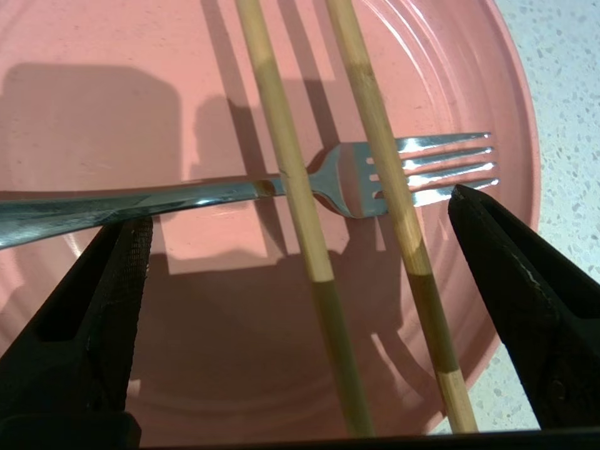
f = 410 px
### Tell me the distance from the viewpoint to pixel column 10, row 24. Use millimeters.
Along the camera's viewing axis, pixel column 10, row 24 is 118 millimeters out.

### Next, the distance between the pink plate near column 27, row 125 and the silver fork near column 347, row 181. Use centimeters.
Taking depth into account, the pink plate near column 27, row 125 and the silver fork near column 347, row 181 are 10.6 centimeters apart.

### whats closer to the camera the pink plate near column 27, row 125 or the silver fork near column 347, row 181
Of the silver fork near column 347, row 181 and the pink plate near column 27, row 125, the one nearer the lens is the pink plate.

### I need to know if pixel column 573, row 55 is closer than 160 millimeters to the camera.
Nope

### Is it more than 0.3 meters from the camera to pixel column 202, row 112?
Nope

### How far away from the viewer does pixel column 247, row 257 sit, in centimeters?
From the viewpoint of this photo, pixel column 247, row 257 is 13.8 centimeters away.

